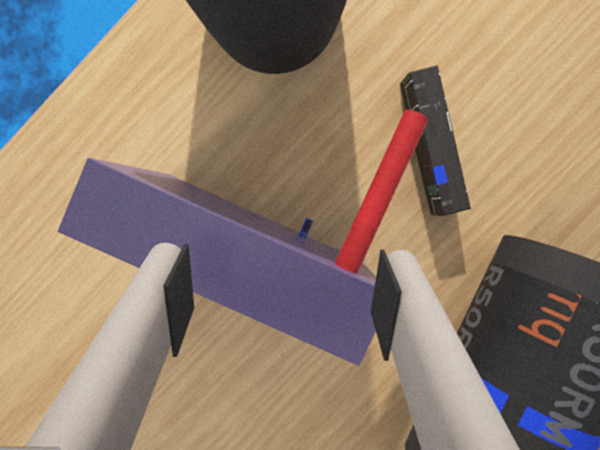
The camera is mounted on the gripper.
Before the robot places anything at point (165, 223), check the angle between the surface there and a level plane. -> 0°
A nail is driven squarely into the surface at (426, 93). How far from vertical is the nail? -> 0°
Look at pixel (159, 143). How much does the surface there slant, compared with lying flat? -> 0°
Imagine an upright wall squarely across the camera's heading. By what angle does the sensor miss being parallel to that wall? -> 87°
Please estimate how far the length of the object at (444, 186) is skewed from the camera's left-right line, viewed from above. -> 76°
